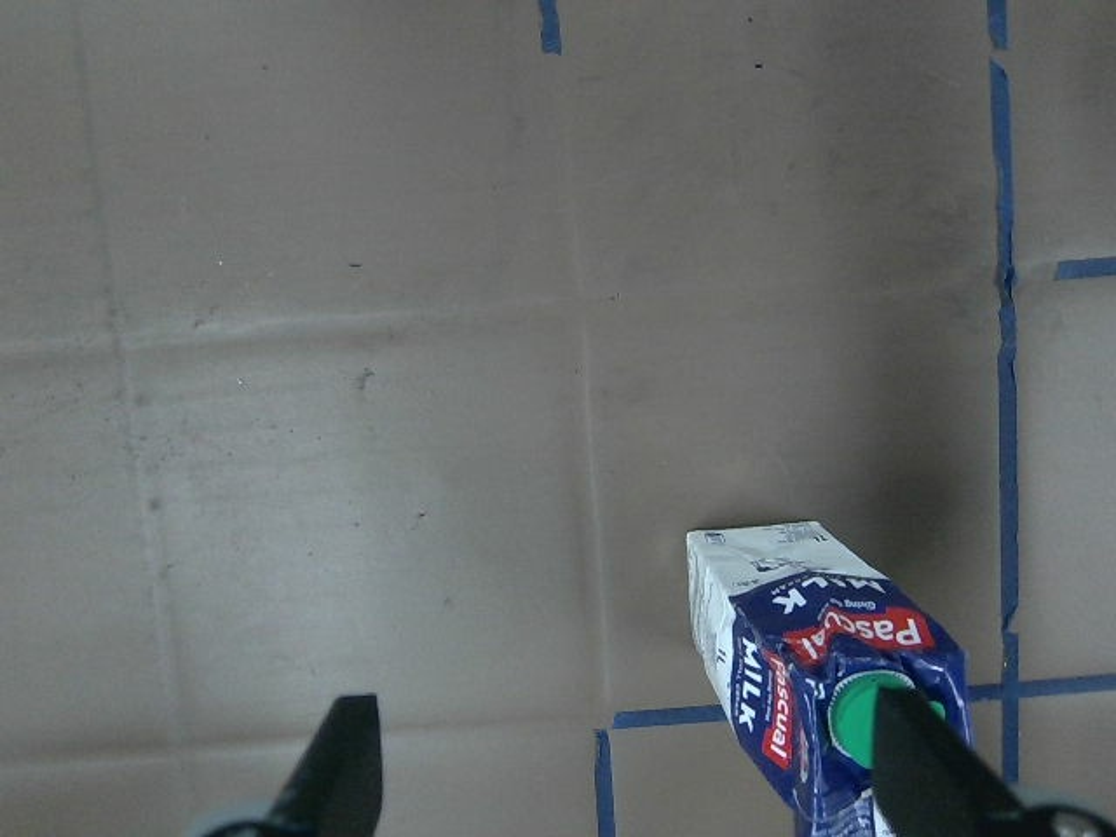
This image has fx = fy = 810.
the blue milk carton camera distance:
0.29 metres
